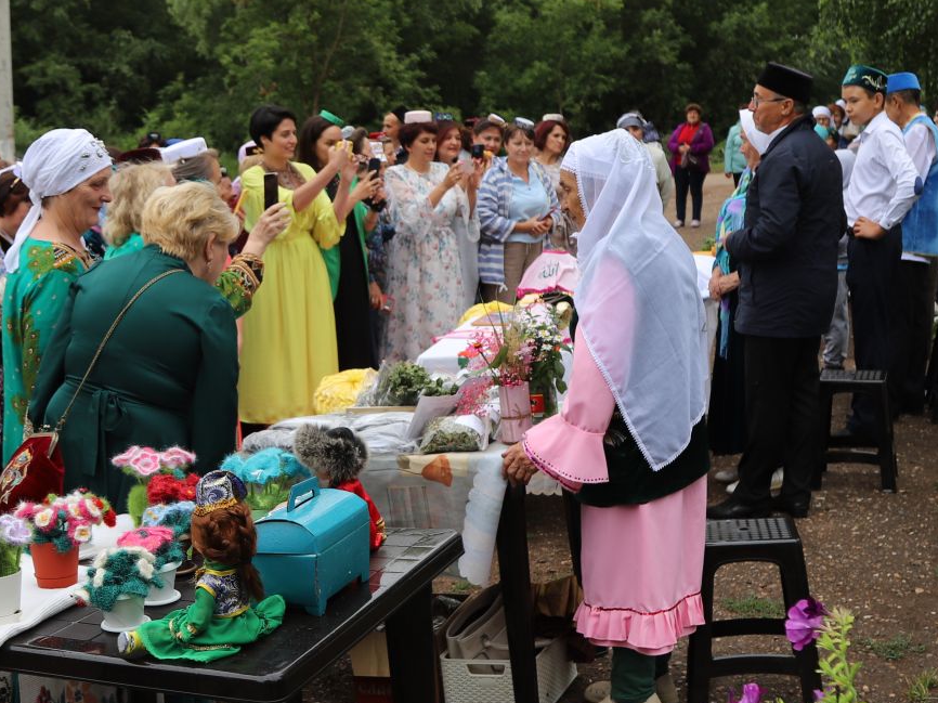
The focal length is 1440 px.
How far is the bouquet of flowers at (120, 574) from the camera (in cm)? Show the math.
Edge pixels: (86, 578), (154, 578)
Physical size: about 14.8 cm
Apparent size = 154 - 86 = 68 px
Depth = focal length * physical size / apparent size = 1440 * 14.8 / 68 = 313.4 cm
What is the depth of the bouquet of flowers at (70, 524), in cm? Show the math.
Edge pixels: (29, 531), (114, 512)
Physical size: about 20.5 cm
Apparent size = sqrt((114 - 29)^2 + (531 - 512)^2) = 87 px
Depth = focal length * physical size / apparent size = 1440 * 20.5 / 87 = 339.3 cm
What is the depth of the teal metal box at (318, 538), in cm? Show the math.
Edge pixels: (314, 478), (314, 615)
Physical size: about 31.0 cm
Apparent size = 615 - 478 = 137 px
Depth = focal length * physical size / apparent size = 1440 * 31.0 / 137 = 325.8 cm
